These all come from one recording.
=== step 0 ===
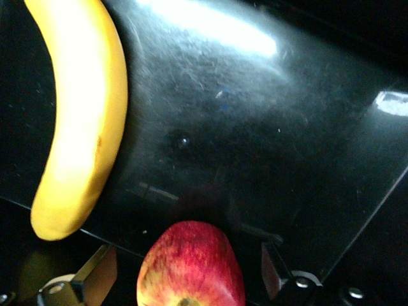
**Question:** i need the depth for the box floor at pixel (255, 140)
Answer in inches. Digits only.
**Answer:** 6.9

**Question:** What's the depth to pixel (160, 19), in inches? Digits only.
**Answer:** 6.2

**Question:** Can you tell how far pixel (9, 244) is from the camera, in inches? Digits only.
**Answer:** 7.2

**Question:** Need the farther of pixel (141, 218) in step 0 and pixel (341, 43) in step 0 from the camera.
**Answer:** pixel (141, 218) in step 0

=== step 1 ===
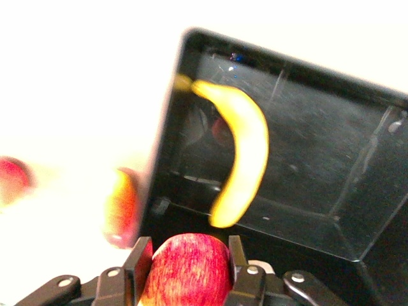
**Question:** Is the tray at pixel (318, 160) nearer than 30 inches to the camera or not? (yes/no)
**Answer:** yes

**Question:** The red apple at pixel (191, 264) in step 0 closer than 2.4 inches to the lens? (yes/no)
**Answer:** no

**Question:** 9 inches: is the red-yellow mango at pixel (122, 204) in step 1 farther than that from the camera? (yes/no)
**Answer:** yes

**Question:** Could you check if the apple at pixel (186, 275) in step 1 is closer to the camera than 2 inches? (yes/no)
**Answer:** no

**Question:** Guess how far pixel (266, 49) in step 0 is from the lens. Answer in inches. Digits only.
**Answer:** 6.2

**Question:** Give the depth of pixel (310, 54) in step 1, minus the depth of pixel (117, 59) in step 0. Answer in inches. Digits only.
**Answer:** 4.7

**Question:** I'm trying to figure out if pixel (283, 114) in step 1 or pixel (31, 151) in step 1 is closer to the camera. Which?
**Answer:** pixel (283, 114) in step 1

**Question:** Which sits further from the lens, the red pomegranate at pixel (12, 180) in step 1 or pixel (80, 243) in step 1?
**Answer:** pixel (80, 243) in step 1

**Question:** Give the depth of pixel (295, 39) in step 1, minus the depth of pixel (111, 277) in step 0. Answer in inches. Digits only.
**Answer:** 4.7

